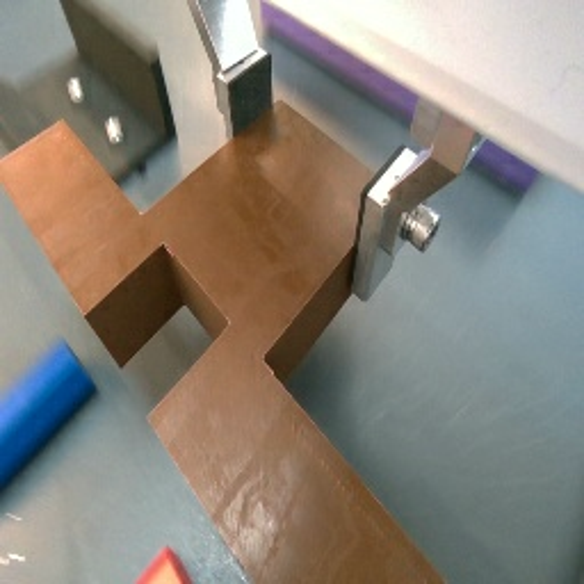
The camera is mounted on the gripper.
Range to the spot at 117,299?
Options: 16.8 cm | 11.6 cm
11.6 cm
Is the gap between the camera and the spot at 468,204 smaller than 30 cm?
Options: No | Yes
Yes
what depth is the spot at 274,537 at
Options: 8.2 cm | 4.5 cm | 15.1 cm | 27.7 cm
8.2 cm
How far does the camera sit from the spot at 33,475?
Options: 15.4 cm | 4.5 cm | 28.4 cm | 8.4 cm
15.4 cm
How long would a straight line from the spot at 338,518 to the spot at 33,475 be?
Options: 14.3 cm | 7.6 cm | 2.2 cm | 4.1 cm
14.3 cm
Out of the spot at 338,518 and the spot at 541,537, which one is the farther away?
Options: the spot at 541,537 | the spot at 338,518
the spot at 541,537
